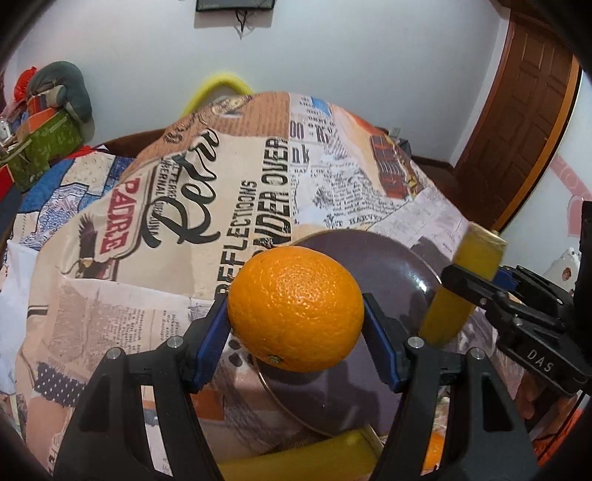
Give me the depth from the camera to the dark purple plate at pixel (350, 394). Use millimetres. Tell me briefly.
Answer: Roughly 140 millimeters from the viewpoint.
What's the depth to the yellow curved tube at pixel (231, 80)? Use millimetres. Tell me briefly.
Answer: Roughly 999 millimeters.
